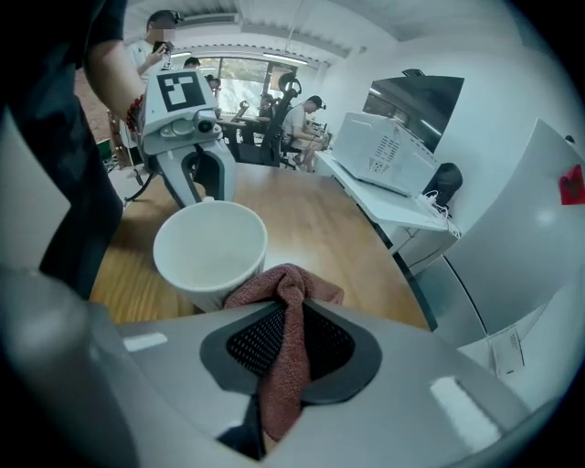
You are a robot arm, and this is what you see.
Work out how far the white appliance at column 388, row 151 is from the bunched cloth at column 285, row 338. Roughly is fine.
I get 620 mm.
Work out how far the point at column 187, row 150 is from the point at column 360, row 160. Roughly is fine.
I get 549 mm.
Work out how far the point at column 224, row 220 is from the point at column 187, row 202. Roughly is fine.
I get 54 mm.
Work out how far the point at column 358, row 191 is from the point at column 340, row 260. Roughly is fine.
I get 315 mm.
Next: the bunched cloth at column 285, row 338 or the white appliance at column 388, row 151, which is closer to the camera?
The bunched cloth.
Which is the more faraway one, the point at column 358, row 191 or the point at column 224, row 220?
The point at column 358, row 191 is further.
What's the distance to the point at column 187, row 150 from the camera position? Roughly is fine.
130 mm or so.
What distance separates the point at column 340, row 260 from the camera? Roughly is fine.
It's roughly 245 mm from the lens.
